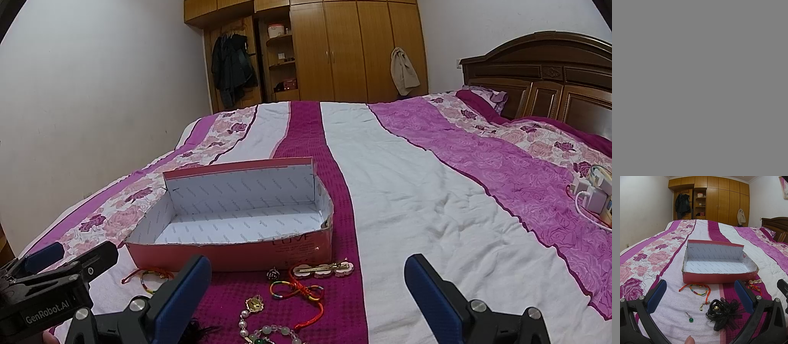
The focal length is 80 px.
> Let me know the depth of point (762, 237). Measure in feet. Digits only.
3.5
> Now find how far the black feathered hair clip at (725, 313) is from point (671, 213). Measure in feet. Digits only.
11.3
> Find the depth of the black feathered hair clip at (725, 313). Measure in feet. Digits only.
0.4
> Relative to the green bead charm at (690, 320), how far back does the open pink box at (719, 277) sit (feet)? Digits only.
0.3
